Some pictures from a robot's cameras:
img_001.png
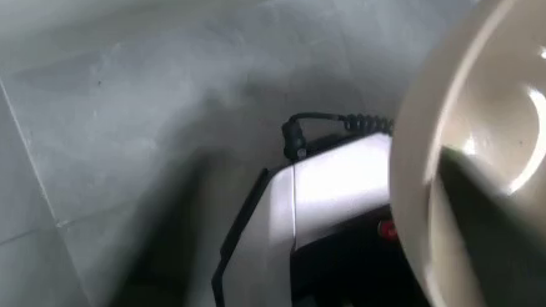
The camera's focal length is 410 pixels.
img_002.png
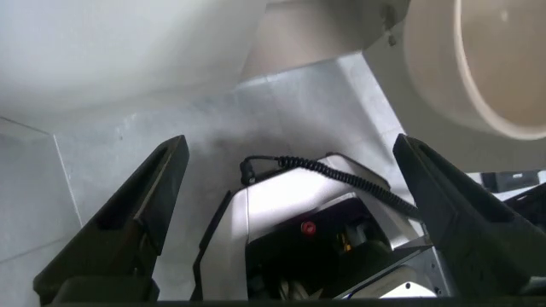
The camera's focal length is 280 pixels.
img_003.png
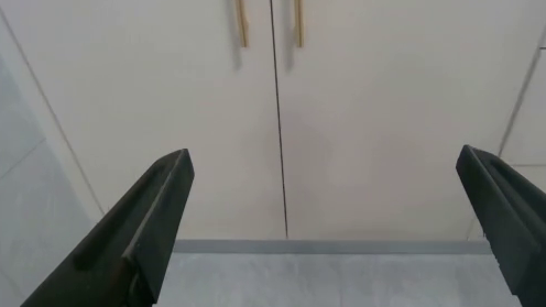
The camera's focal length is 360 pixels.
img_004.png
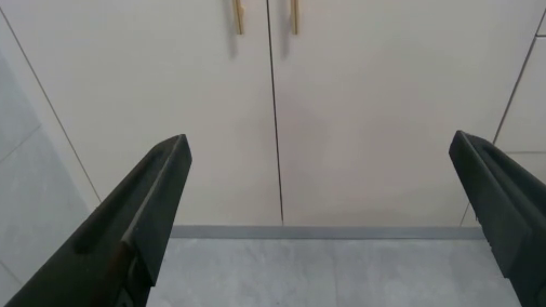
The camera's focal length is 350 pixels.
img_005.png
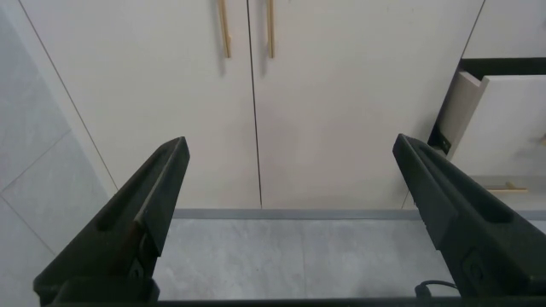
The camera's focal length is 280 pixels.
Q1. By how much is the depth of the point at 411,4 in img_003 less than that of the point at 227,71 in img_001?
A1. 0.180 m.

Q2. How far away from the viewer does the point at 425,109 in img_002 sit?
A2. Roughly 0.666 m.

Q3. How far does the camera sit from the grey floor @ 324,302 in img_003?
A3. Roughly 0.781 m.

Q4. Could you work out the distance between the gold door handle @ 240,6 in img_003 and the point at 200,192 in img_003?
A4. Roughly 0.376 m.

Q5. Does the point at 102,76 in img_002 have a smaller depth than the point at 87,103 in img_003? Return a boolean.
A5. True

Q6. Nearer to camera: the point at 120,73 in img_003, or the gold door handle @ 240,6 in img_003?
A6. The gold door handle @ 240,6 in img_003.

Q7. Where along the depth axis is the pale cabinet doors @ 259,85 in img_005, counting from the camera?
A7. Roughly 0.571 m.

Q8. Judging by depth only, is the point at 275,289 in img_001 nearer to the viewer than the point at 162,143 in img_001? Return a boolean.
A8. True

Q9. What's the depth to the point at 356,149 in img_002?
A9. Roughly 0.844 m.

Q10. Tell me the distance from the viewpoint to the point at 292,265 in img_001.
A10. Roughly 0.474 m.

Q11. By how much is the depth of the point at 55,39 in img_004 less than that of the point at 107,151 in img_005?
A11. 0.109 m.

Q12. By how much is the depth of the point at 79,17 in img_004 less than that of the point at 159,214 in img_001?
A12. 0.126 m.

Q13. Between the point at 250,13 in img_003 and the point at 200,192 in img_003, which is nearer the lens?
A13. The point at 250,13 in img_003.

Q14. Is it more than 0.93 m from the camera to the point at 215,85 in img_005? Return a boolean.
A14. False

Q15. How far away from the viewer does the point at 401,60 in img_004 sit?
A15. Roughly 0.547 m.

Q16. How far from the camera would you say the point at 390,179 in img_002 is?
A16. Roughly 0.864 m.

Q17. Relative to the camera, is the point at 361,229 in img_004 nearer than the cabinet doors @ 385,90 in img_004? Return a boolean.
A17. False

